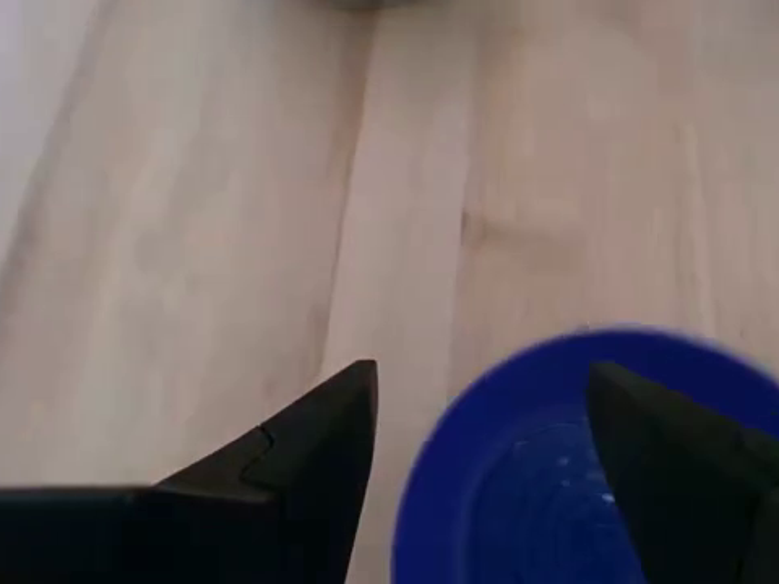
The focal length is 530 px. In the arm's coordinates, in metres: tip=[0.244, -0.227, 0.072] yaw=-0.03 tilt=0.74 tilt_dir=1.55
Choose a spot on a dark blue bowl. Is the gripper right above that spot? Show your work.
Dark blue bowl: at (539, 495)
Going straight down, the gripper lands at: (474, 424)
Error right in the image: about 0.023 m
Error up in the image: about -0.018 m
Image right, in the arm's axes = (cos(yaw), sin(yaw)) = (cos(-0.03), sin(-0.03)) = (1.000, -0.030)
Image up, in the arm's axes = (-sin(yaw), cos(yaw)) = (0.030, 1.000)
Move = error right * image right + error up * image up = 0.023 * (1.000, -0.030) + (-0.018) * (0.030, 1.000) = (0.022, -0.019) m
New position = tip + move = (0.244, -0.227) + (0.022, -0.019) = (0.266, -0.246) m
Length of the move = sqrt(0.022^2 + (-0.019)^2) = 0.029 m
Lined up (within 0.02 m)? 0.029 >= 0.02, so no
